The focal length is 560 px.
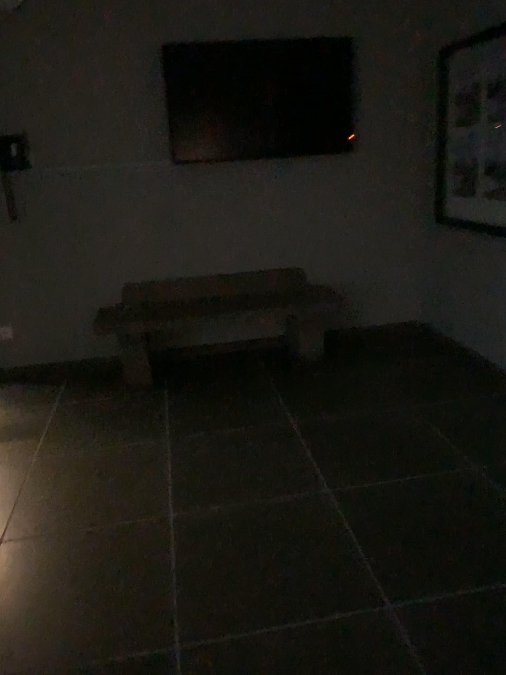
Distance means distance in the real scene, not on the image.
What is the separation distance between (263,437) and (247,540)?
2.71 feet

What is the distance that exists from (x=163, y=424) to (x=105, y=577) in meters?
1.21

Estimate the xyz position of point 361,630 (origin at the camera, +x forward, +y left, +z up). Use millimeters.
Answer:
(1730, -338, -928)

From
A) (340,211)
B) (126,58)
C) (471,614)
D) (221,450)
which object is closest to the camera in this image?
(471,614)

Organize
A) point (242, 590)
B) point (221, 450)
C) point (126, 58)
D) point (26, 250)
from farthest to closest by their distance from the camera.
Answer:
point (26, 250), point (126, 58), point (221, 450), point (242, 590)

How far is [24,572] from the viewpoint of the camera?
2086 mm

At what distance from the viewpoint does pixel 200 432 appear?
305cm

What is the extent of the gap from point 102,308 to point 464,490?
2732 mm

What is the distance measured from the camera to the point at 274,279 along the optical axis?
158 inches

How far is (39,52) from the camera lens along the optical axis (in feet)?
11.6

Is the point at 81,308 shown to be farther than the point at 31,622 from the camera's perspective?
Yes

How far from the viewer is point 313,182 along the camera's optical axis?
4.05 metres

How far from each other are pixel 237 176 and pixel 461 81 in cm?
156

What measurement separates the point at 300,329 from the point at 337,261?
2.28 ft

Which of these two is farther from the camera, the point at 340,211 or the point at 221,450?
the point at 340,211

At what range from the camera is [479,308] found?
11.8ft

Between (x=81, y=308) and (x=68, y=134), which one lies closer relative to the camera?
(x=68, y=134)

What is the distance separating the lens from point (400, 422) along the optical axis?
118 inches

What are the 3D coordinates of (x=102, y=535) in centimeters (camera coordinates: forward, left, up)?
(225, 60, -83)

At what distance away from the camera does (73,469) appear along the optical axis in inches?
109

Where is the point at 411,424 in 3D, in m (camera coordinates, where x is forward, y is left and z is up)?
(2.96, -0.84, -0.50)

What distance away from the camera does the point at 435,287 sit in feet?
13.9

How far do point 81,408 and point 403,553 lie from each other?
2163 mm
